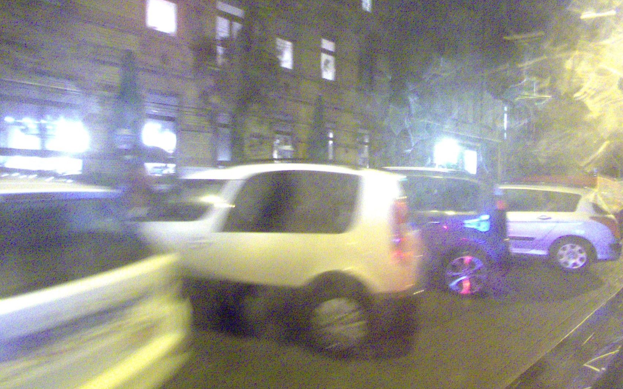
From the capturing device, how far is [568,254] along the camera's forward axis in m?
6.50

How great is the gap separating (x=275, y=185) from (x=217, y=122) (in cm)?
958

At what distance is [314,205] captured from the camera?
127 inches

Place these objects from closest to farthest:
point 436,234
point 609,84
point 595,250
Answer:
1. point 436,234
2. point 595,250
3. point 609,84

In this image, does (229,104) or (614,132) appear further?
(614,132)

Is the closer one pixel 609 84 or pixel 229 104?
pixel 229 104

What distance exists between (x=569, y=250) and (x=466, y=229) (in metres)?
3.01

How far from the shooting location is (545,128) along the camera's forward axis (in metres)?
26.8

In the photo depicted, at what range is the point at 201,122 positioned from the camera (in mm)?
11880

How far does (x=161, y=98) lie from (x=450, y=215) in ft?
31.4

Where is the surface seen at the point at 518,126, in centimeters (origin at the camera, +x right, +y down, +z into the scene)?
(1471, -468, 2592)

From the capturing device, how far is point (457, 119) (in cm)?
2261

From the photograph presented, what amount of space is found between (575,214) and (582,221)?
142mm

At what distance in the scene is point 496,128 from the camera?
26236mm

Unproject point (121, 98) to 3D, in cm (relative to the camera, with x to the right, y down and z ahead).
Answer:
(-449, -220, 842)

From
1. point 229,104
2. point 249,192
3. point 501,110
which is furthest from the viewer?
point 501,110

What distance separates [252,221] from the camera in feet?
10.9

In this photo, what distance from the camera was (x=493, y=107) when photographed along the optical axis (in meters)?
26.4

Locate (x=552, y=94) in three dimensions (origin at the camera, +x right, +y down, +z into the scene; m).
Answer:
(22.84, -9.12, 34.48)

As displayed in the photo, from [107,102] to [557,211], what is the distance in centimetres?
1107

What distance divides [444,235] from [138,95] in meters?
9.56

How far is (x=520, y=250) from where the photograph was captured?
265 inches

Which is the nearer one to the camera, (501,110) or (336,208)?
(336,208)
